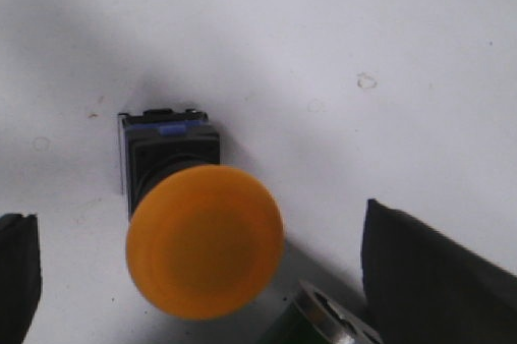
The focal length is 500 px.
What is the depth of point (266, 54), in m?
0.189
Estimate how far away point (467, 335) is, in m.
0.077
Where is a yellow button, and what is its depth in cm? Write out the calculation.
Position in the image: (206, 239)
Edge pixels: (140, 291), (267, 192)
Span in the image = √((267 − 140)² + (291 − 192)²) = 161 px
Real span ≈ 3.7 cm
Distance from the camera = focal length × real span ÷ span in the image = 500 × 3.7 ÷ 161 = 11.5 cm
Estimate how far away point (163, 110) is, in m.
0.181
